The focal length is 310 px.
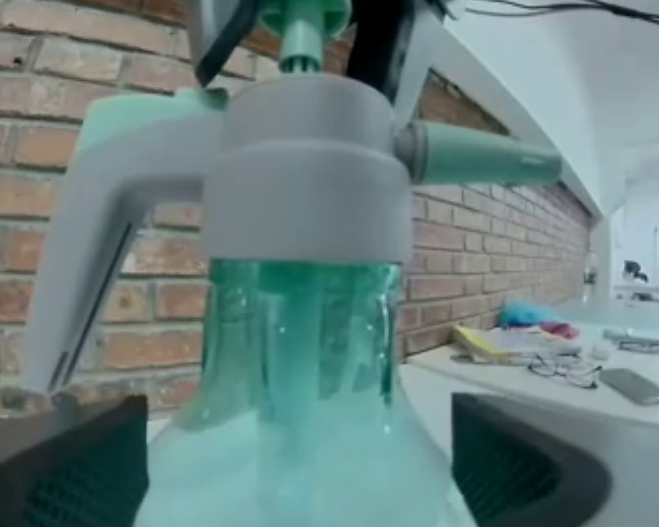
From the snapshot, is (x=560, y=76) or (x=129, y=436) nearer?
(x=129, y=436)

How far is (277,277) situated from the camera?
7.2 centimetres

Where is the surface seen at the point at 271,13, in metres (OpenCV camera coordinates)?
(-0.021, -0.094, 0.095)

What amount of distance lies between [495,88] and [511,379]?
2.297 ft

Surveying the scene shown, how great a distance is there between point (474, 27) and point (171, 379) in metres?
0.92

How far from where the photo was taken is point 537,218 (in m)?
1.24

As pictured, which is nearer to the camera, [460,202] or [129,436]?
[129,436]

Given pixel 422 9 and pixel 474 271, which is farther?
pixel 474 271

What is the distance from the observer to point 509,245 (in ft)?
3.31

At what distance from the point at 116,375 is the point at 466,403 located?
0.38m

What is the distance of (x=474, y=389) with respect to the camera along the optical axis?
1.596ft

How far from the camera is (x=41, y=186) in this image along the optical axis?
0.25m

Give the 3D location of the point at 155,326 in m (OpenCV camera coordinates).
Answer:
(-0.212, 0.079, 0.341)

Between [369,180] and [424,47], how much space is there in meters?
0.10

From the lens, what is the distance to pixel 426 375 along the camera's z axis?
0.56m

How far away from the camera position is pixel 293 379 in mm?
74

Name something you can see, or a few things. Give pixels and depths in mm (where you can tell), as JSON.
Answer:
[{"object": "phone", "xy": [637, 387]}, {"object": "translucent green spray bottle", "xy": [302, 363], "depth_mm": 74}]

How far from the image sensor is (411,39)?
117 mm
